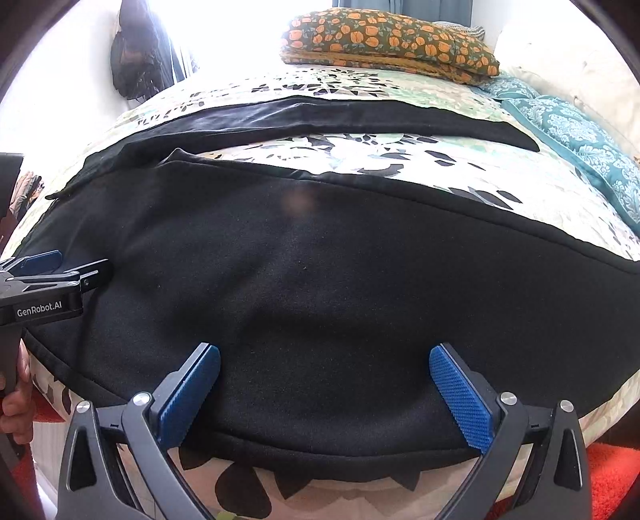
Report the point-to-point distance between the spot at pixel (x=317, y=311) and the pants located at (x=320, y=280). Approx. 17mm.
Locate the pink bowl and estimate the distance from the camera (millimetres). I don't see a pink bowl.
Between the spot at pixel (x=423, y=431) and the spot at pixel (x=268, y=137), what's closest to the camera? The spot at pixel (x=423, y=431).
